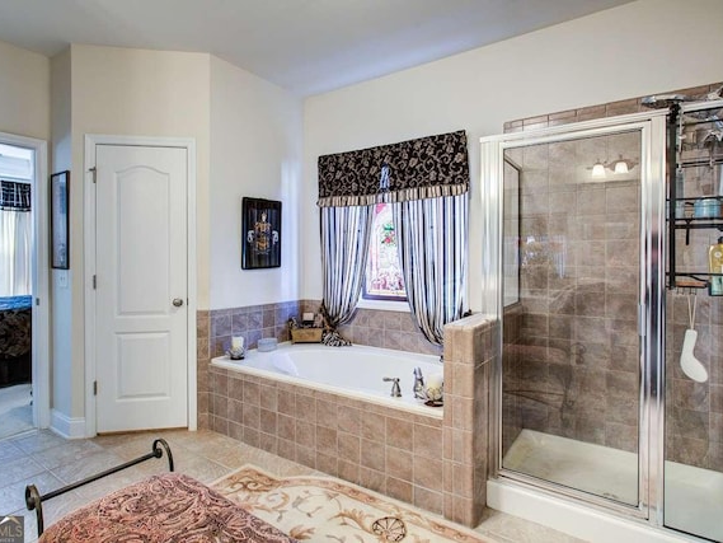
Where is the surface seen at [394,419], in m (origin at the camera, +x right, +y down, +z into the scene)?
(0.18, 0.82, 2.27)

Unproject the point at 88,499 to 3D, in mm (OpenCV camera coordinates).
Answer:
(-1512, 1259, 2209)

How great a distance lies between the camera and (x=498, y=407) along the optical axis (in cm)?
233

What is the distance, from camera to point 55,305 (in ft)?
10.2

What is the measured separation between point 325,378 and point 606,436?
79.3 inches

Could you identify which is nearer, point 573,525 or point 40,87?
point 573,525

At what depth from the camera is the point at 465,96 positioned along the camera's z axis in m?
3.09

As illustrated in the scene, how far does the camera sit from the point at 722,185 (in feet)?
6.69

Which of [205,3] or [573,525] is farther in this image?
[205,3]

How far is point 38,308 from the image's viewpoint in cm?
313

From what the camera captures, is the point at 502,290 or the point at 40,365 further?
the point at 40,365

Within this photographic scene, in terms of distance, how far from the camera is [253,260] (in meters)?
3.44

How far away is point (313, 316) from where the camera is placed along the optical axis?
3.81 meters

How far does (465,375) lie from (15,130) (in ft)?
11.7

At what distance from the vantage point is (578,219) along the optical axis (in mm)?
2685

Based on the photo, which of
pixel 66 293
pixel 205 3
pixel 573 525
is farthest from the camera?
pixel 66 293

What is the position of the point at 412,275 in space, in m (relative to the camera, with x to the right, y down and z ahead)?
(0.41, 0.03, 3.29)

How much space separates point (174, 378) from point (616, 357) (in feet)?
10.1

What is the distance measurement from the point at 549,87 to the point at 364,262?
6.17ft

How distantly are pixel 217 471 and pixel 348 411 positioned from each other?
925 mm

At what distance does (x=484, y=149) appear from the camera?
2.36 meters

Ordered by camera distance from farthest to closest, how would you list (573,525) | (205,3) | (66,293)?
1. (66,293)
2. (205,3)
3. (573,525)

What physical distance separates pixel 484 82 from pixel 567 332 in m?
1.87
